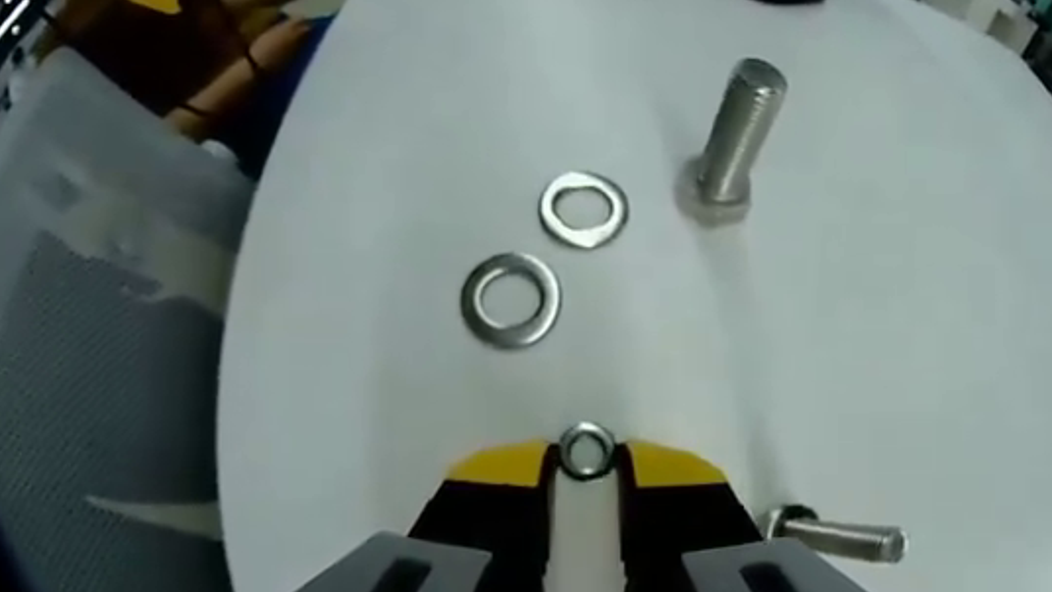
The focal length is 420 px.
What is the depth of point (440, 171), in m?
0.179
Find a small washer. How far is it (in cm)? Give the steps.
Pixel: (601, 234)
Opposite edges: (544, 190), (622, 229)
Span in pixels = √((622 − 544)² + (229 − 190)²) = 87 px
Actual span ≈ 3.6 cm
Depth = focal length × actual span / span in pixels = 420 × 3.6 / 87 = 17.4 cm
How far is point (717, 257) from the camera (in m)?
0.156
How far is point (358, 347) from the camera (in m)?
0.140
